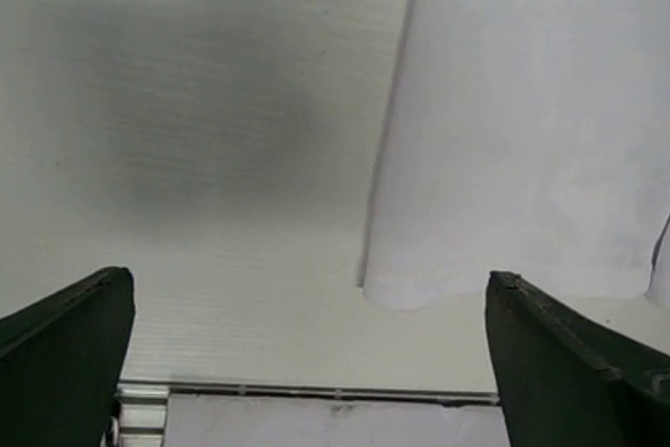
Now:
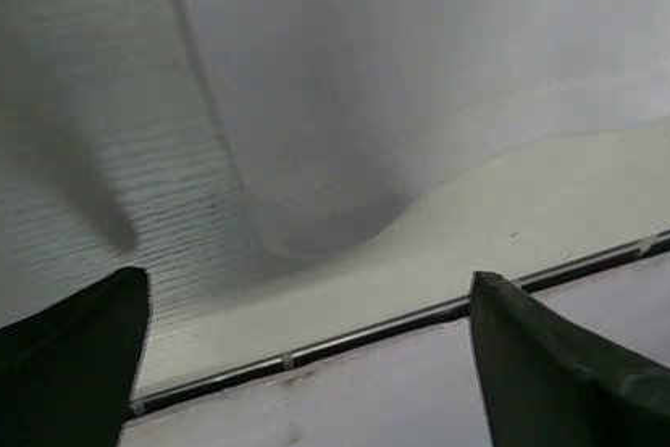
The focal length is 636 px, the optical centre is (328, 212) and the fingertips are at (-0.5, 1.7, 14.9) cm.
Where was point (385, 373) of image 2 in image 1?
[395, 435]
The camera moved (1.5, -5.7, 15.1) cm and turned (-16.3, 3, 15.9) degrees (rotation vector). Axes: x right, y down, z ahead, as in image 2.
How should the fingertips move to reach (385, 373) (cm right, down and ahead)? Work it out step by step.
Same point in image 1: (395, 435)
Lens distortion: small
Without the rotation = (395, 435) rotated by (16.3, -3, -15.9) degrees = (390, 227)
Disparity in y = 227 - 373 = -146 px
Pixels from centre = 227 - 212 = 15 px
Depth = (focal length * move down - pixels from centre * move ahead) / disparity = (636 * (-5.7) - 15 * 15.1) / (-146) = (-3625.2 - 226.5) / (-146) = -3851.7 / (-146) = 26.4 cm
Right of the camera = (x - centre x) * depth / focal length = (385 - 328) * 26.4 / 636 = 2.4 cm
Down from the camera = (y - centre y) * depth / focal length = (373 - 212) * 26.4 / 636 = 6.7 cm
Offset = (right, down, depth) - fingertips = (2.4, 6.7, 26.4) - (-0.5, 1.7, 14.9) = (2.9, 5.0, 11.5) cm
Is that point where the fingertips would close? no
